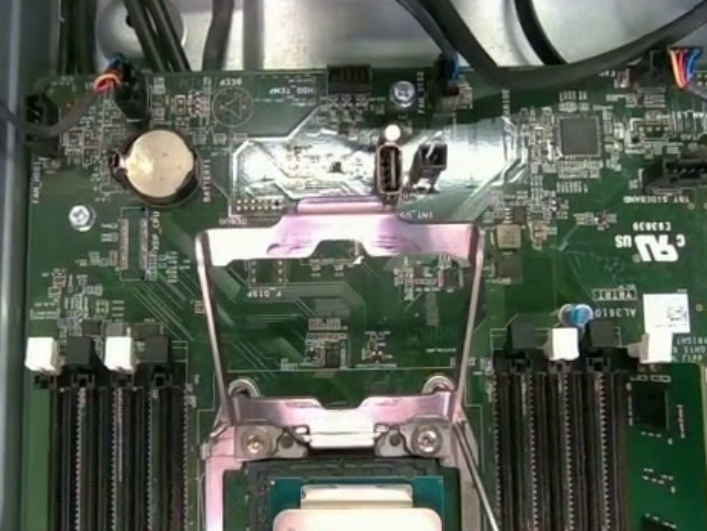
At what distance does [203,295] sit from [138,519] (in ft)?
0.212

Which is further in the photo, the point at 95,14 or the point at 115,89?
the point at 95,14

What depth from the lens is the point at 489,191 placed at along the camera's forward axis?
0.597 feet

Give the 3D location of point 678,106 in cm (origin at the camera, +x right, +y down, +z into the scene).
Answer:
(9.7, -4.7, 18.9)

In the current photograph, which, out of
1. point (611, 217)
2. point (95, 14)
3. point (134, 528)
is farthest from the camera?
point (95, 14)

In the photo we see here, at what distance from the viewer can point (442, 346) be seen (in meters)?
0.174

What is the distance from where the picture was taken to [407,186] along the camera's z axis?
18.1 centimetres

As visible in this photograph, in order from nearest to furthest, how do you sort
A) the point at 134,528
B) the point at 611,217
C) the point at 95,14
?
1. the point at 134,528
2. the point at 611,217
3. the point at 95,14

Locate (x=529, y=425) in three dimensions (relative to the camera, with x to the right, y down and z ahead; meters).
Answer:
(0.049, 0.045, 0.169)

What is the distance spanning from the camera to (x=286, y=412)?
16.5 cm

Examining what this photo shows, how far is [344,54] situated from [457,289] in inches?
3.37

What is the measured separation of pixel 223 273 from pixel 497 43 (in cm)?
11.6

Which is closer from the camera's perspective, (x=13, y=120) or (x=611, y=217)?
(x=13, y=120)

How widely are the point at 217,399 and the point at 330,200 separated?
0.066 meters

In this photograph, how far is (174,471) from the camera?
0.533 ft

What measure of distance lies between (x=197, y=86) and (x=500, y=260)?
0.103m

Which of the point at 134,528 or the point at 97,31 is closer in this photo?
the point at 134,528

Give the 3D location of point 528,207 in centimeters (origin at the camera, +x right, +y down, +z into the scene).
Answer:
(5.1, -1.6, 18.2)

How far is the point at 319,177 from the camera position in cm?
18.0

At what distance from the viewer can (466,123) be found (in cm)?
18.5

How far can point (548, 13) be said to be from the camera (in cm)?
20.6

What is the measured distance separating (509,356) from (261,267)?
74 mm

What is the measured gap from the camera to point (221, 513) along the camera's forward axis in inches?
6.34
